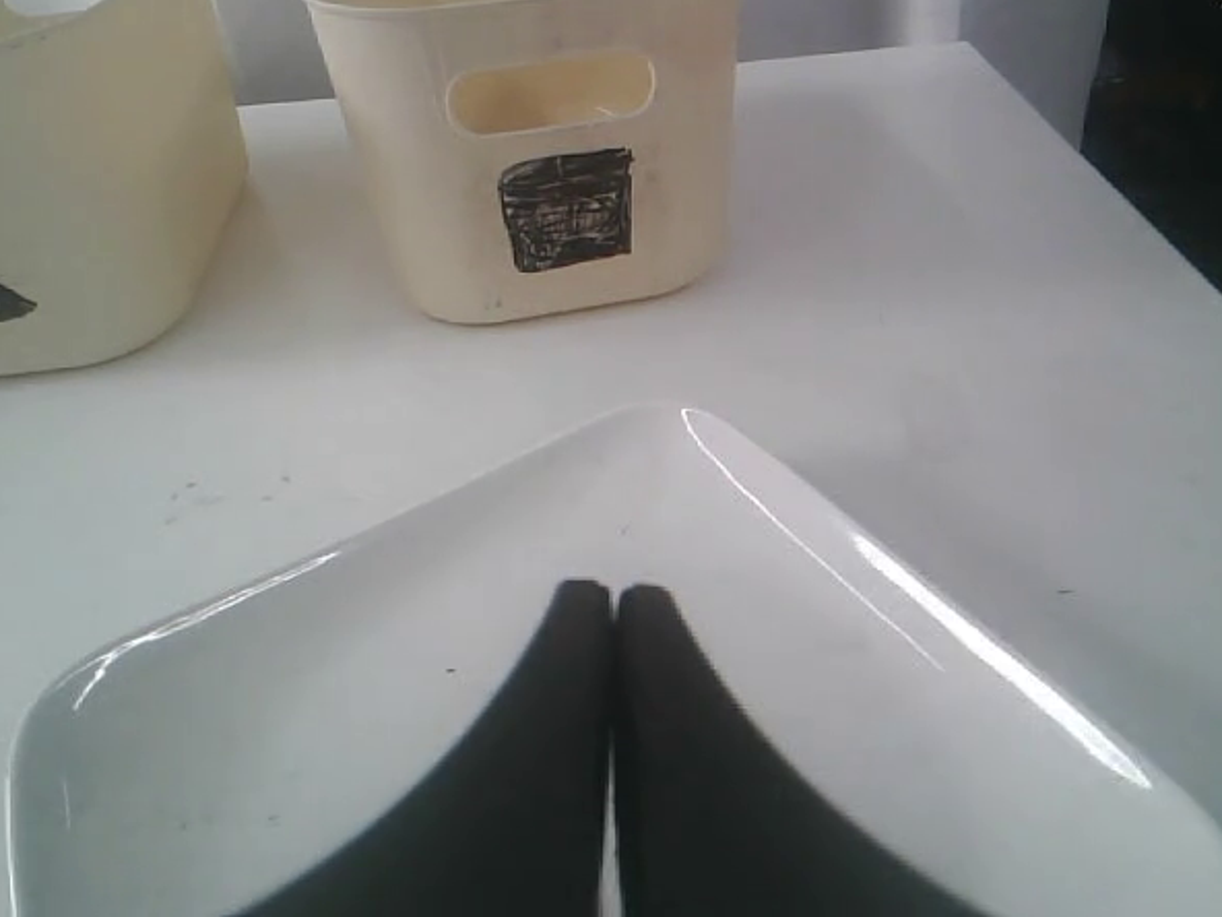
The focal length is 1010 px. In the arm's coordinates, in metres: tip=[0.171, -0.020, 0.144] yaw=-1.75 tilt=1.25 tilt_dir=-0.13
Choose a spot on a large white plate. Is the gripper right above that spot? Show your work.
Large white plate: pixel (370, 692)
Spot straight below the gripper: below the image
Error right in the image ~ -0.093 m
Error up in the image ~ 0.113 m
Image right, in the arm's axes = (cos(yaw), sin(yaw)) = (cos(-1.75), sin(-1.75)) = (-0.178, -0.984)
Image up, in the arm's axes = (-sin(yaw), cos(yaw)) = (0.984, -0.178)
Move = error right * image right + error up * image up = -0.093 * (-0.178, -0.984) + 0.113 * (0.984, -0.178) = (0.128, 0.071) m
New position = tip + move = (0.171, -0.020) + (0.128, 0.071) = (0.299, 0.051) m
Length of the move = sqrt(0.128**2 + 0.071**2) = 0.146 m
Lined up (within 0.02 m)? 0.146 >= 0.02, so no
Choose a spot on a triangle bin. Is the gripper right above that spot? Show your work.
Triangle bin: pixel (58, 155)
Spot straight below the gripper: below the image
Error right in the image ~ -0.230 m
Error up in the image ~ 0.305 m
Image right, in the arm's axes = (cos(yaw), sin(yaw)) = (cos(-1.75), sin(-1.75)) = (-0.178, -0.984)
Image up, in the arm's axes = (-sin(yaw), cos(yaw)) = (0.984, -0.178)
Move = error right * image right + error up * image up = -0.230 * (-0.178, -0.984) + 0.305 * (0.984, -0.178) = (0.341, 0.172) m
New position = tip + move = (0.171, -0.020) + (0.341, 0.172) = (0.512, 0.152) m
Length of the move = sqrt(0.341**2 + 0.172**2) = 0.382 m
Lined up (within 0.02 m)? 0.382 >= 0.02, so no
